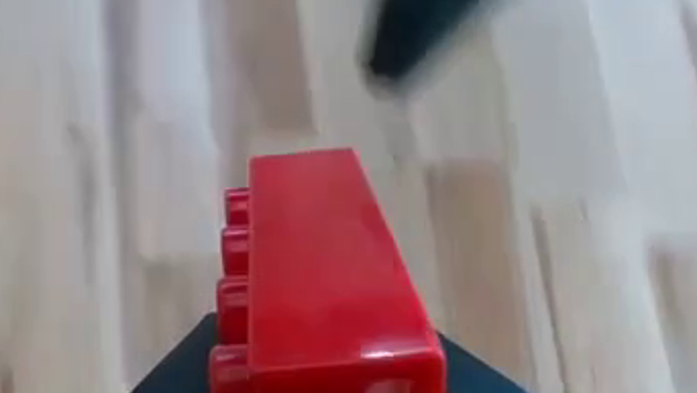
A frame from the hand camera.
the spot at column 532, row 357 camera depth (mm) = 285
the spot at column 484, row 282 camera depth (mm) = 289
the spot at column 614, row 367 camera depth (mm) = 291
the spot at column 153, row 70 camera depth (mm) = 282
